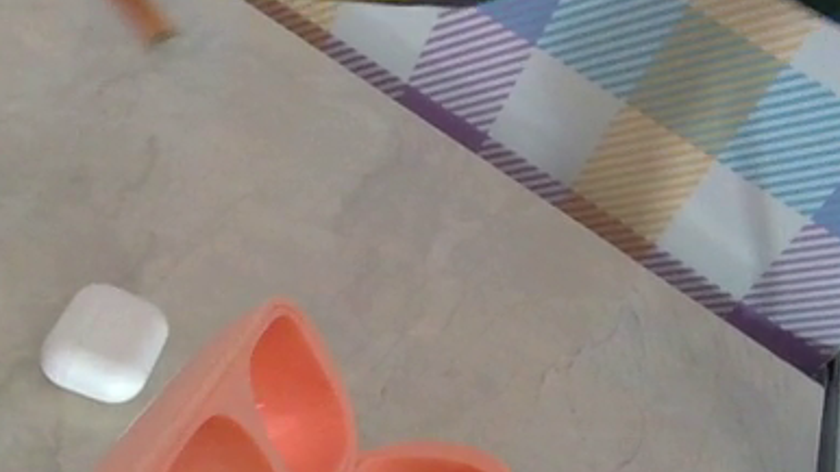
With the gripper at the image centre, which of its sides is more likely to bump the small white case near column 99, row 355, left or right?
Left

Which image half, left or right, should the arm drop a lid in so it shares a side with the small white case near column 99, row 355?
Left

